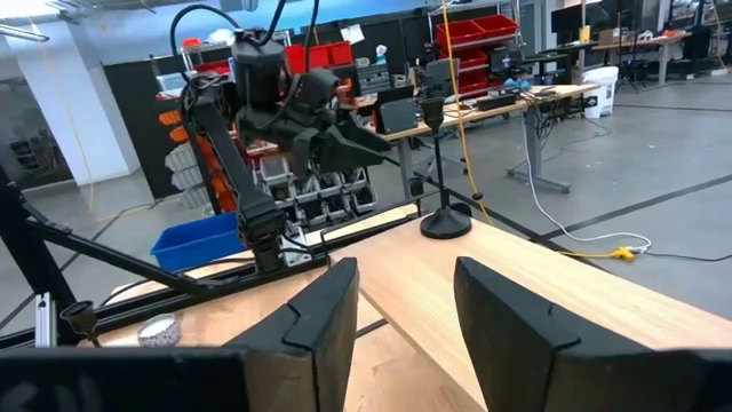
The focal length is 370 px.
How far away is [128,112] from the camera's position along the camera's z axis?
4.297 meters

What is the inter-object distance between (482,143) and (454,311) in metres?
4.623

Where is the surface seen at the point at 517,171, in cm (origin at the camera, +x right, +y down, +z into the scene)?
(140.6, -34.8, 345.8)

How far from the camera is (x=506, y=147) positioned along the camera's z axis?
14.219 ft

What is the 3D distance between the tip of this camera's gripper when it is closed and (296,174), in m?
0.349

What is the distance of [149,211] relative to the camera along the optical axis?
14.219 ft

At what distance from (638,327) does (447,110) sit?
2.637 metres

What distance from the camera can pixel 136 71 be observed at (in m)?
4.214

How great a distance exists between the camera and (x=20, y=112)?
15.882ft

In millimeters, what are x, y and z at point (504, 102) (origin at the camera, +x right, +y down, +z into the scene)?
(976, -751, 2617)

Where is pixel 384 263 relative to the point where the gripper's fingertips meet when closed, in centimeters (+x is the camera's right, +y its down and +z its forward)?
(1.0, 4.8, 33.3)

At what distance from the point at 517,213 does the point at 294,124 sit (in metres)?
2.606

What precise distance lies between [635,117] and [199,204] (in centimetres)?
502.3

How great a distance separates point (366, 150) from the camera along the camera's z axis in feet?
1.524

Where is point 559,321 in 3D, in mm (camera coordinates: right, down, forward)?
(35, 20, 66)

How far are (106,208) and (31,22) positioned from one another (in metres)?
2.543

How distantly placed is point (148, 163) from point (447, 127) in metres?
3.791

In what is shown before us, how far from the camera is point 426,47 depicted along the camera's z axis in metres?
5.090

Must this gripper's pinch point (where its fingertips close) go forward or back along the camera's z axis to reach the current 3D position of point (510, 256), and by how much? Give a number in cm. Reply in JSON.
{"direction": "forward", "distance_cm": 29.7}

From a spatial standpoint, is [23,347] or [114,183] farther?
[114,183]

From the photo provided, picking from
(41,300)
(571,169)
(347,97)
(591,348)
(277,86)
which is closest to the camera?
(591,348)

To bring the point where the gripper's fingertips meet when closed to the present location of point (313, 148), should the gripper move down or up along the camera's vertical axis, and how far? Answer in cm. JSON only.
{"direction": "up", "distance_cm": 9.0}

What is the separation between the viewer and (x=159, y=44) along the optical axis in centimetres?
493.2

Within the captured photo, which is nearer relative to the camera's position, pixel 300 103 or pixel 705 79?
pixel 300 103

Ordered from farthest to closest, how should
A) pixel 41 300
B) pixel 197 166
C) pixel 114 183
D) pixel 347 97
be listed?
1. pixel 114 183
2. pixel 197 166
3. pixel 347 97
4. pixel 41 300

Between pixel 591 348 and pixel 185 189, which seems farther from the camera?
pixel 185 189

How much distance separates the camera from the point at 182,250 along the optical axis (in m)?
2.228
